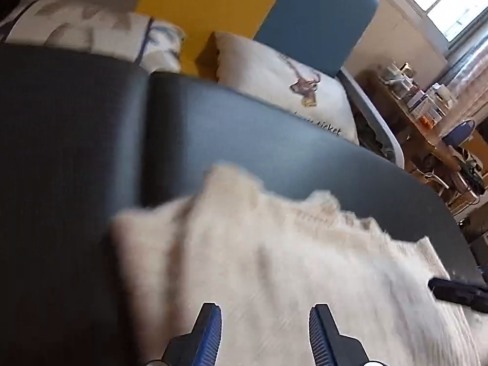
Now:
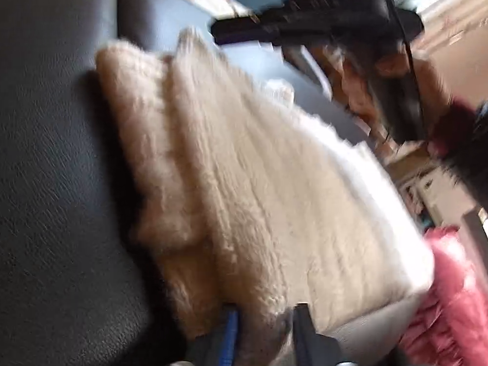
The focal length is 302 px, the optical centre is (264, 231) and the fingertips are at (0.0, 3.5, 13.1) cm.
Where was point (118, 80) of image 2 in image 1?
[126, 259]
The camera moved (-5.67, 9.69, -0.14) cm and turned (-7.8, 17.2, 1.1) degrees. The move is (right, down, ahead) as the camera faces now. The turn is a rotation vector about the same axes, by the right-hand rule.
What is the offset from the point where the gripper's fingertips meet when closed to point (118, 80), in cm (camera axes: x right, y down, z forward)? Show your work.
Same point in image 1: (126, 259)
Lens distortion: too large to triangulate
Estimated depth ≈ 14.6 cm
Right of the camera ≈ -8.6 cm
Down from the camera ≈ -9.0 cm
Offset = (right, down, depth) − fingertips = (-8.6, -9.0, 14.6) − (0.0, 3.5, 13.1) = (-8.6, -12.5, 1.5) cm
Between the fingers? no
